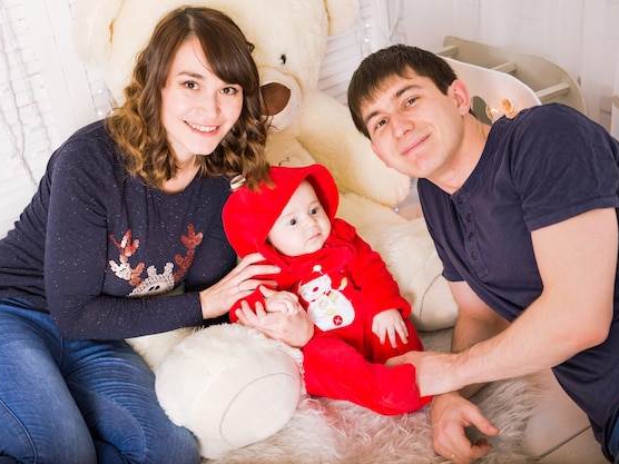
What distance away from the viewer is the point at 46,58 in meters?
2.00

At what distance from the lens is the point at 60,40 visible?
200 cm

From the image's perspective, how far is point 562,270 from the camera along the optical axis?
1196 mm

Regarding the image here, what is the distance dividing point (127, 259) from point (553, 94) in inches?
46.4

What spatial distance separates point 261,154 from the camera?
5.68ft

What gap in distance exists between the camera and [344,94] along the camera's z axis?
2664mm

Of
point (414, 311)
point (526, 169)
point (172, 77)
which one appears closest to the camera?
point (526, 169)

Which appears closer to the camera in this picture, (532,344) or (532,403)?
(532,344)

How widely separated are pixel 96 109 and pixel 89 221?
66cm

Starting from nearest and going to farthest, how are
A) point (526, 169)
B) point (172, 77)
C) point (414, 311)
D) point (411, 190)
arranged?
point (526, 169) → point (172, 77) → point (414, 311) → point (411, 190)

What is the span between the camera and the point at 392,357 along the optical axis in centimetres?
163

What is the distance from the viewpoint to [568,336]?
122 cm

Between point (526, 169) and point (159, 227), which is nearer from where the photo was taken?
point (526, 169)

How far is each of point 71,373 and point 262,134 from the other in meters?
0.72

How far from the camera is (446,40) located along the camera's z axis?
2.36 metres

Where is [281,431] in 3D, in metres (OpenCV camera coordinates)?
(-0.06, 0.44, 1.64)

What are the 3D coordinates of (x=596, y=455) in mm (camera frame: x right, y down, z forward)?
(550, 429, 1419)

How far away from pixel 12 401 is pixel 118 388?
0.75 feet

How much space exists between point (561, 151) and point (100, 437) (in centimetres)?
116

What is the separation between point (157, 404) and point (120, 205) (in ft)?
1.51

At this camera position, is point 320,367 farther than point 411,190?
No

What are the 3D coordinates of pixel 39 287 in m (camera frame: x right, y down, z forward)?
(-0.64, 0.13, 1.73)

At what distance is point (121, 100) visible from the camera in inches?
76.5
